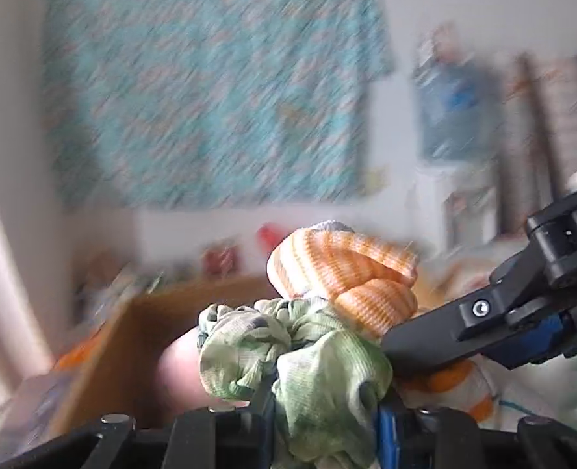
- Am I right that point (18, 86) is closer to the camera than point (127, 86), or not? Return a boolean.
= true
- For the log: distance between point (127, 86) and point (212, 32)? I need it in cm.
= 42
- what is distance of point (130, 65) to the camera
I need it in cm.
= 189
